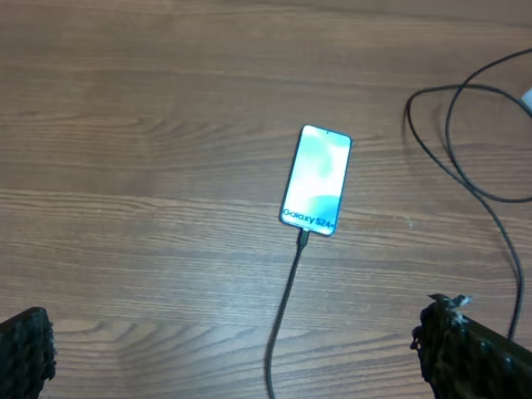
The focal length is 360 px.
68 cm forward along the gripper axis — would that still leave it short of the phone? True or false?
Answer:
false
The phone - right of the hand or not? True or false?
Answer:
true
